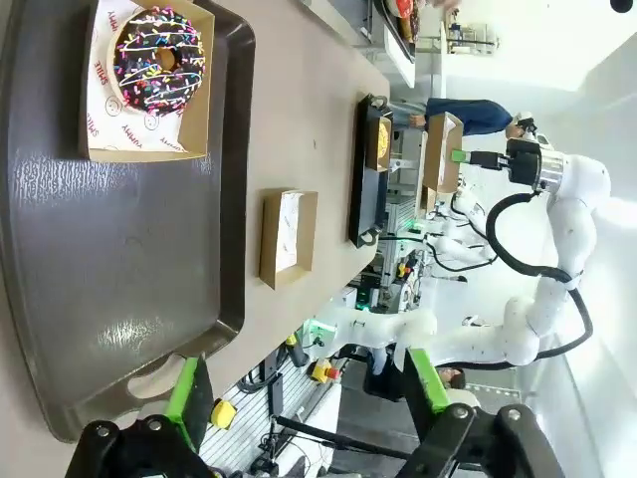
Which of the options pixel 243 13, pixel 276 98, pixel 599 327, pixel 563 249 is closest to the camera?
pixel 243 13

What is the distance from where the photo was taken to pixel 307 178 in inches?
24.56

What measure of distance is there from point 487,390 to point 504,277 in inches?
60.88

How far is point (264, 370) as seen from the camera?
88.6cm

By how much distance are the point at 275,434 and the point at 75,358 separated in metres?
0.844

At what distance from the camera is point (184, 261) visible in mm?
368

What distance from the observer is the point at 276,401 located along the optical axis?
0.967 meters

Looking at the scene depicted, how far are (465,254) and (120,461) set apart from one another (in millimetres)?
2665

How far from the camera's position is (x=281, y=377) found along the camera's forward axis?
3.203 ft

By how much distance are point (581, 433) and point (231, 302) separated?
3.005 meters

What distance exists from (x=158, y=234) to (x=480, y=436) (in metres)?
0.322

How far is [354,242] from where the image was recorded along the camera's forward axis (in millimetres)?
899

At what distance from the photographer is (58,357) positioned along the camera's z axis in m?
0.230

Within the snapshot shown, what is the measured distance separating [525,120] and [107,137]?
69.6 cm

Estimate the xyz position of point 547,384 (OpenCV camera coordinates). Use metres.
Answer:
(2.406, 1.473, 3.028)

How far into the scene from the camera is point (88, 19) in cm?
20.2

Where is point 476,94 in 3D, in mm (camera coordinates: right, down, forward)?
(1948, -1843, 3880)

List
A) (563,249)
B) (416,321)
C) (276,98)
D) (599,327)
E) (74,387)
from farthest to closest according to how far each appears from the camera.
(599,327) > (416,321) > (563,249) > (276,98) > (74,387)

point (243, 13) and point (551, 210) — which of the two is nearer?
point (243, 13)

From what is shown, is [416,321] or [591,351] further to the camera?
[591,351]

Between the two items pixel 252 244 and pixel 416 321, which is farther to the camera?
pixel 416 321

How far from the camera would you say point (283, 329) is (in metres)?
0.631

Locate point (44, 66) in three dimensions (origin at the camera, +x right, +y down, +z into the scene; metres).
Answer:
(-0.197, -0.128, 0.182)
